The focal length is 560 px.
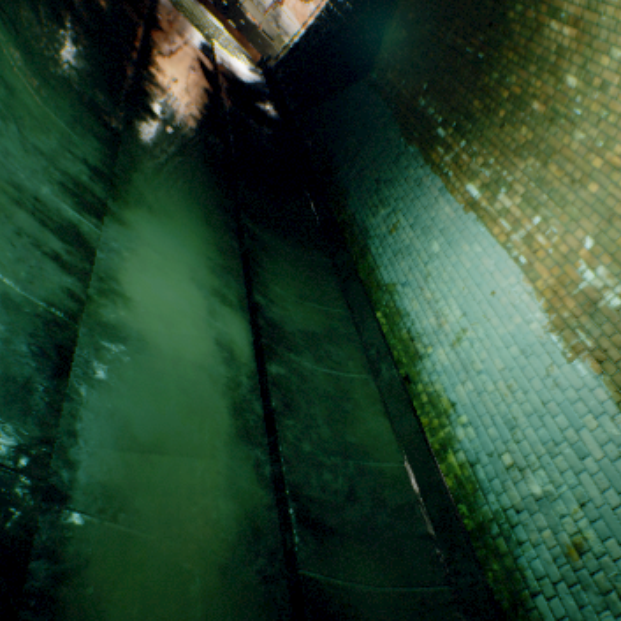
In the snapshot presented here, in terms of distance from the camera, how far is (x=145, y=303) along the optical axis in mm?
4727

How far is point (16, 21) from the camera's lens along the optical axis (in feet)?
18.5

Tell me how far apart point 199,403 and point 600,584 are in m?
3.13

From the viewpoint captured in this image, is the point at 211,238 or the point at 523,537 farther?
the point at 211,238

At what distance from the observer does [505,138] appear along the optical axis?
6.84m

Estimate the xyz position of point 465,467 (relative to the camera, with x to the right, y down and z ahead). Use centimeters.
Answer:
(139, 141, 476)

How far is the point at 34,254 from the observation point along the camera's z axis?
3.90 metres

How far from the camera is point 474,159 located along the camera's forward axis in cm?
718

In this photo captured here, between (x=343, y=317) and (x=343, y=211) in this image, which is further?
(x=343, y=211)

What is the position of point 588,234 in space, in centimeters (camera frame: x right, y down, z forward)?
(260, -68, 512)

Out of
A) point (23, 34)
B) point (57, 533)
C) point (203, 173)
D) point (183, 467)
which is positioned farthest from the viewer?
point (203, 173)

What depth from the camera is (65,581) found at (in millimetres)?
2543

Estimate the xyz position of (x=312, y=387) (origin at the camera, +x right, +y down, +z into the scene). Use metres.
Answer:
(0.04, 0.78, 5.49)

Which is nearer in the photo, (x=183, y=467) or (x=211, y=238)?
(x=183, y=467)

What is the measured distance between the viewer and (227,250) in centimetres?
686

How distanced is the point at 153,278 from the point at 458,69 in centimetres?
575

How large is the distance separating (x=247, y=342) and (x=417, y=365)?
182 cm

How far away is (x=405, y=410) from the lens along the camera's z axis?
5.55m

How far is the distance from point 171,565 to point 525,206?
496 cm

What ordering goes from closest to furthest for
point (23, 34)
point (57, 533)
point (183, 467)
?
1. point (57, 533)
2. point (183, 467)
3. point (23, 34)

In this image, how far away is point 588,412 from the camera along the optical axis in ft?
13.7

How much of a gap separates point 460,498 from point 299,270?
3.91 meters

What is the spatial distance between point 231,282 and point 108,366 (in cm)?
258
